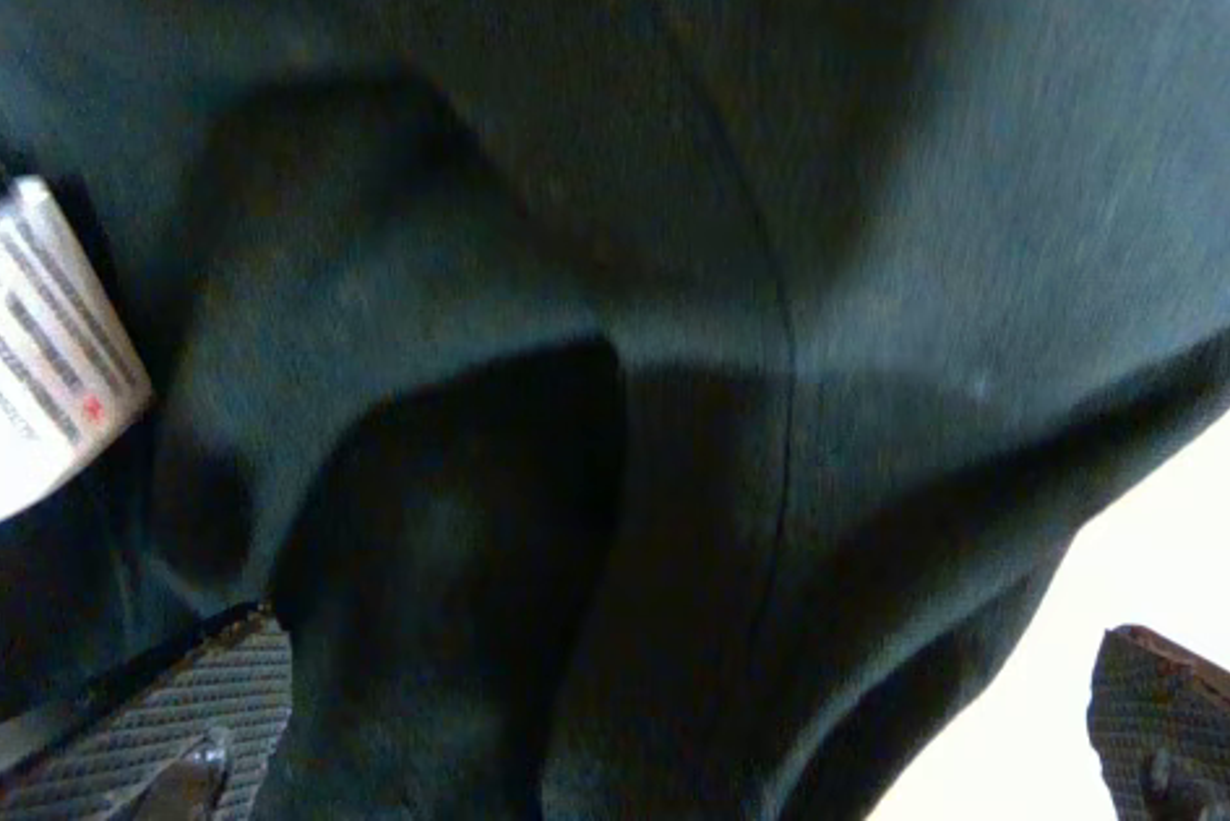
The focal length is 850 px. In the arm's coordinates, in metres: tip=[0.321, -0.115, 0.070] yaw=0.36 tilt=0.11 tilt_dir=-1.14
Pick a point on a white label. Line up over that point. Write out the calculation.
White label: pixel (16, 366)
Where the gripper would land: (689, 572)
Error right in the picture ≈ -0.071 m
Error up in the picture ≈ 0.031 m
Picture right, in the arm's axes = (cos(yaw), sin(yaw)) = (cos(0.36), sin(0.36)) = (0.936, 0.352)
Picture up, in the arm's axes = (-sin(yaw), cos(yaw)) = (-0.352, 0.936)
Move = error right × picture right + error up × picture up = -0.071 × (0.936, 0.352) + 0.031 × (-0.352, 0.936) = (-0.077, 0.004) m
Target = tip + move = (0.321, -0.115) + (-0.077, 0.004) = (0.244, -0.111) m
Length of the move = √((-0.077)² + 0.004²) = 0.077 m
Lined up before the move (within 0.02 m)? 0.077 ≥ 0.02, so no
